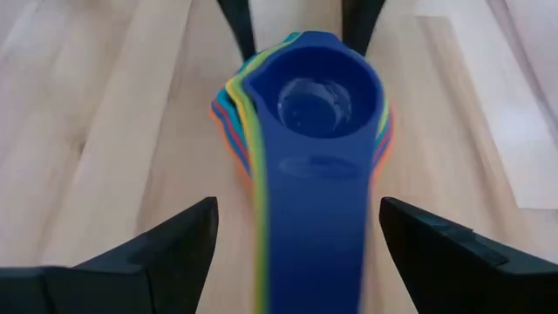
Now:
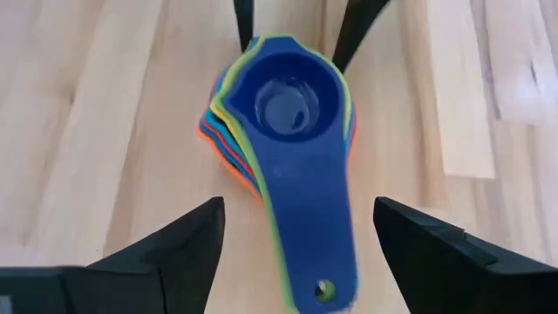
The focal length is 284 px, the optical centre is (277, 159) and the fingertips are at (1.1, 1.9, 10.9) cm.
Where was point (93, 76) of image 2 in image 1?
[107, 121]
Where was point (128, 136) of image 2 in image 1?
[144, 183]
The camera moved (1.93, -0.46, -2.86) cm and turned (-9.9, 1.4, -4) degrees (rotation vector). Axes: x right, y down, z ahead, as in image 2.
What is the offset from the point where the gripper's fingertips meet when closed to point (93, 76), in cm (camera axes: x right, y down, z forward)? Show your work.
In image 1: (107, 121)
Lens distortion: small
With the camera's turn undone = (107, 121) rotated by (9.9, -1.4, 4) degrees = (95, 55)
Disparity in y = 55 - 76 = -21 px
Pixels from centre = 55 - 159 = -104 px
Depth = (focal length * move down - pixels from centre * move ahead) / disparity = (284 * (-0.46) - (-104) * (-2.86)) / (-21) = (-130.64 - 297.44) / (-21) = -428.08 / (-21) = 20.4 cm
Right of the camera = (x - centre x) * depth / focal length = (93 - 277) * 20.4 / 284 = -13.2 cm
Down from the camera = (y - centre y) * depth / focal length = (76 - 159) * 20.4 / 284 = -6.0 cm
From the fingertips = (right, down, depth) - fingertips = (-13.2, -6.0, 20.4) - (1.1, 1.9, 10.9) = (-14.3, -7.9, 9.5) cm
Between the fingers? no
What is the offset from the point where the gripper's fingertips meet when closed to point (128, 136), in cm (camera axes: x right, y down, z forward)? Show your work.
In image 1: (144, 183)
Lens distortion: small
With the camera's turn undone = (144, 183) rotated by (9.9, -1.4, 4) degrees = (135, 124)
Disparity in y = 124 - 136 = -12 px
Pixels from centre = 124 - 159 = -35 px
Depth = (focal length * move down - pixels from centre * move ahead) / disparity = (284 * (-0.46) - (-35) * (-2.86)) / (-12) = (-130.64 - 100.1) / (-12) = -230.74 / (-12) = 19.2 cm
Right of the camera = (x - centre x) * depth / focal length = (128 - 277) * 19.2 / 284 = -10.1 cm
Down from the camera = (y - centre y) * depth / focal length = (136 - 159) * 19.2 / 284 = -1.6 cm
From the fingertips = (right, down, depth) - fingertips = (-10.1, -1.6, 19.2) - (1.1, 1.9, 10.9) = (-11.2, -3.5, 8.3) cm
Between the fingers? no
